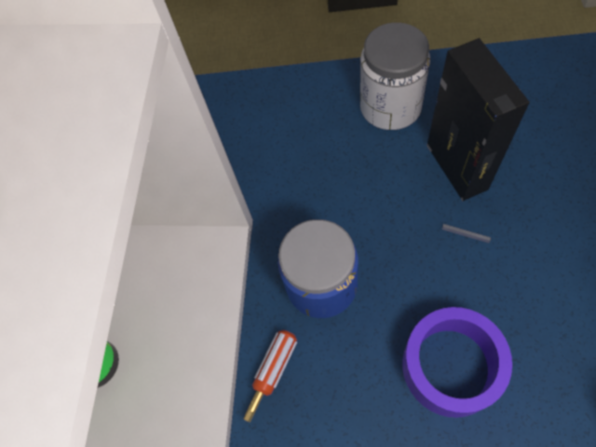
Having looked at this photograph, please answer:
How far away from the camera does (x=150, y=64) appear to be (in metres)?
0.333

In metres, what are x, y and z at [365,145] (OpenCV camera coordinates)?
(0.086, -0.098, 0.677)

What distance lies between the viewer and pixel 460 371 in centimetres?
55.1

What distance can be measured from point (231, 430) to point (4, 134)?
1.190ft

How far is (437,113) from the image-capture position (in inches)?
23.55

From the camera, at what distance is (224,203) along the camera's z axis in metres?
0.576

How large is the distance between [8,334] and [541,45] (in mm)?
718

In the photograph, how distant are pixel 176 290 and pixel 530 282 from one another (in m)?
0.392

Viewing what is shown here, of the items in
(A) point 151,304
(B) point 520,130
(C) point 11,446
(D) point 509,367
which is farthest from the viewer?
(B) point 520,130

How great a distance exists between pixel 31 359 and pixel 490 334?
407 millimetres

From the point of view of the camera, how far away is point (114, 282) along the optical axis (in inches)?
11.23

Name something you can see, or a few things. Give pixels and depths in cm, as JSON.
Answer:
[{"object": "jar", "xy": [394, 74], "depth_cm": 58.9}, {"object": "box", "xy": [474, 117], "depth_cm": 51.9}]

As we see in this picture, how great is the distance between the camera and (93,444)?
1.778 feet

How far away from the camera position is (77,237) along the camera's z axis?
0.941 feet

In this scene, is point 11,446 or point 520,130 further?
point 520,130

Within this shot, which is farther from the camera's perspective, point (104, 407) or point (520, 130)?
point (520, 130)

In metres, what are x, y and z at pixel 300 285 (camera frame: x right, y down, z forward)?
(0.002, 0.058, 0.507)

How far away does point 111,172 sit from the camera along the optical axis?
0.991ft
